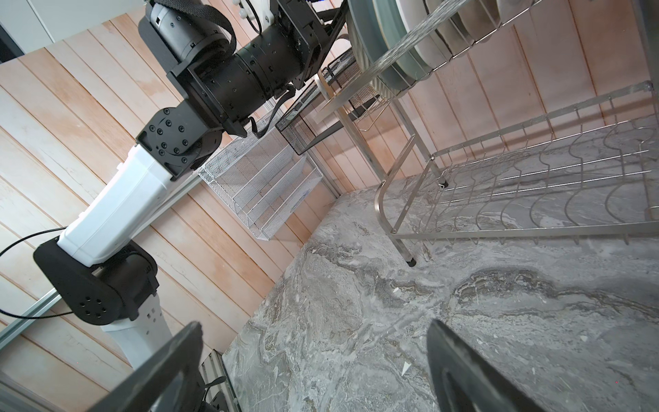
* **the plate @ column 365, row 19 sideways distance from gripper:** 5 centimeters right
* **end effector to the plate @ column 365, row 19 axial:** 25 centimeters
